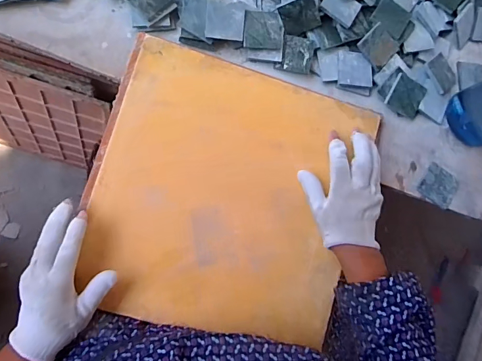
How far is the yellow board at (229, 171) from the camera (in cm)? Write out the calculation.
Edges: (245, 67), (176, 326)
Physical size ≈ 33.5 cm
Size in pixels = √((245 − 176)² + (326 − 67)²) = 268 px
Focal length ≈ 380 px
Depth = focal length × physical size / size in pixels = 380 × 33.5 / 268 = 47.5 cm
